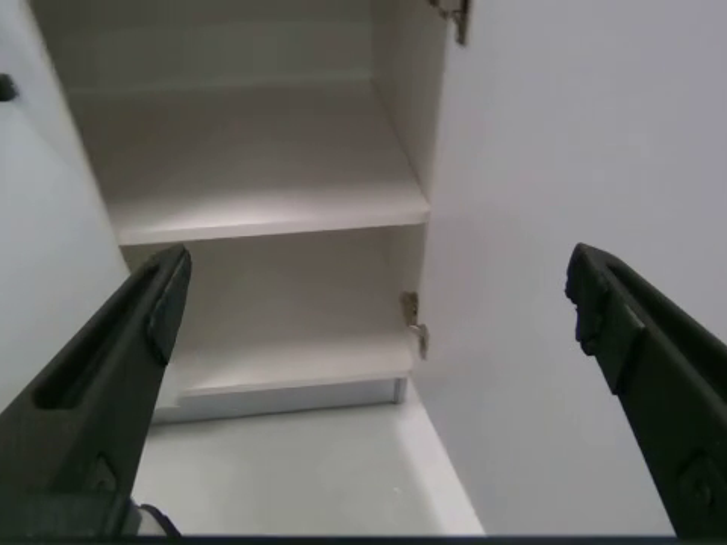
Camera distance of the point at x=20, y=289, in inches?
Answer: Approximately 22.0 in.
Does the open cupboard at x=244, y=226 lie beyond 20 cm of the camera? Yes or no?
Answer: Yes.
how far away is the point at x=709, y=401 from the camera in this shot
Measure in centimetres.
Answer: Approximately 7.7 cm.
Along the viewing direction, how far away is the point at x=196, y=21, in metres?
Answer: Approximately 0.808 m.
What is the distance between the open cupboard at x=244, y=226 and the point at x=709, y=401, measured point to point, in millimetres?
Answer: Approximately 522 mm.
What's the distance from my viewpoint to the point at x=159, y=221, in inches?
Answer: Approximately 22.1 in.
